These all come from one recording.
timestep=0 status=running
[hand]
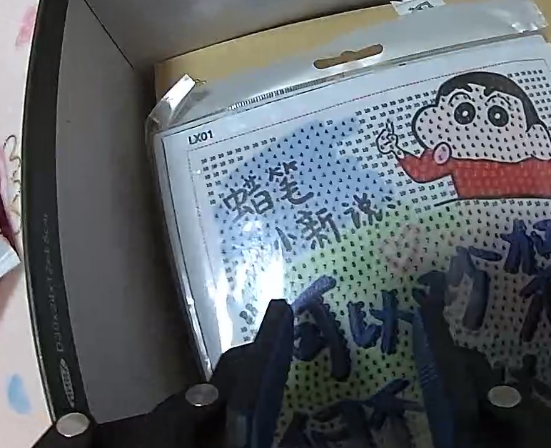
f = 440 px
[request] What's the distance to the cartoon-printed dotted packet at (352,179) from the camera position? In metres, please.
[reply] About 0.151 m
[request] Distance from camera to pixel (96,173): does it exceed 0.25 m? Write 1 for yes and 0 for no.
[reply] 0
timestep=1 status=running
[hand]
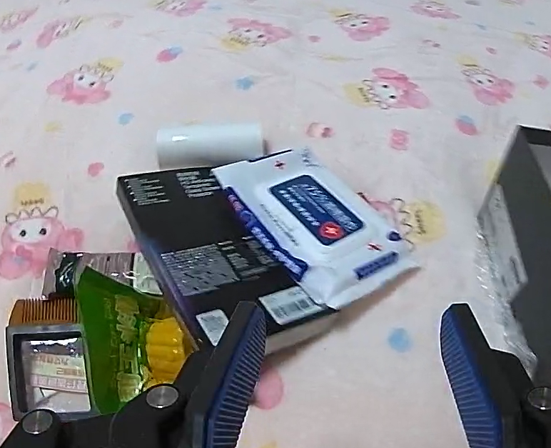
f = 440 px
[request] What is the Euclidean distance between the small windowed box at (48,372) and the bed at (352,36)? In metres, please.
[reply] About 0.526 m
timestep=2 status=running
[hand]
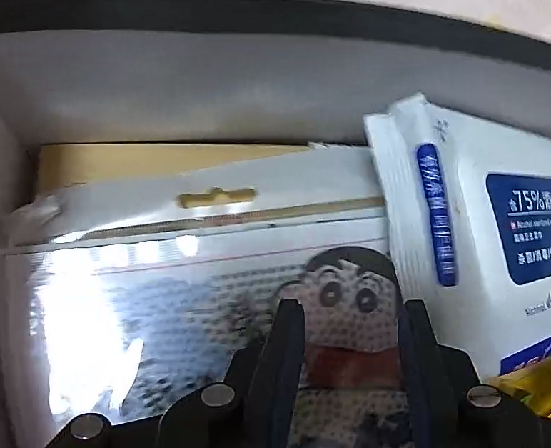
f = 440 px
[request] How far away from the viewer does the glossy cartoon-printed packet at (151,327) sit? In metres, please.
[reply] About 0.134 m
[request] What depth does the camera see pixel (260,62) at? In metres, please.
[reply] About 0.124 m
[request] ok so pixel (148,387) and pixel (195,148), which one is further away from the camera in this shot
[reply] Pixel (195,148)
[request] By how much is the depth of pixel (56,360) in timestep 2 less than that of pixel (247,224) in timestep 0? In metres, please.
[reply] 0.029 m
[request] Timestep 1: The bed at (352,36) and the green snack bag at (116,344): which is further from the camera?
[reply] The bed
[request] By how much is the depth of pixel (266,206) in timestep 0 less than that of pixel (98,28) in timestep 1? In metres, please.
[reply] 0.405 m
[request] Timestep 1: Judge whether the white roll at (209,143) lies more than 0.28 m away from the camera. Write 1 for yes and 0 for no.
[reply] 1
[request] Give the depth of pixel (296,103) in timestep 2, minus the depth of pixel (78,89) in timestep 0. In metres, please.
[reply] 0.021 m
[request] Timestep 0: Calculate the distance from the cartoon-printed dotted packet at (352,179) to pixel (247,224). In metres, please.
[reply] About 0.040 m
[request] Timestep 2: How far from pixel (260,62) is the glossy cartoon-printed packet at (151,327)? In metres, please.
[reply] About 0.088 m
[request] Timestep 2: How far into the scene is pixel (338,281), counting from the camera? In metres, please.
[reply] About 0.148 m
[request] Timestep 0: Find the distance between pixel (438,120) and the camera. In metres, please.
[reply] About 0.149 m
